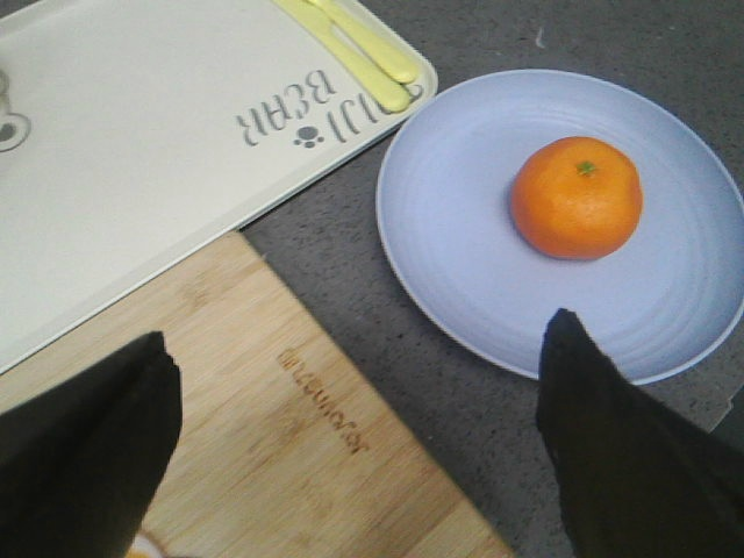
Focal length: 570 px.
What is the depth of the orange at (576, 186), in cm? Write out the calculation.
True span ≈ 7.1 cm
Endpoints: (576, 137), (576, 258)
Span in the image = 258 − 137 = 121 px
Distance from the camera = focal length × true span / span in the image = 570 × 7.1 / 121 = 33.4 cm
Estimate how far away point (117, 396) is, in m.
0.084
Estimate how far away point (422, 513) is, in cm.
28.0
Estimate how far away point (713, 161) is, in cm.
36.7
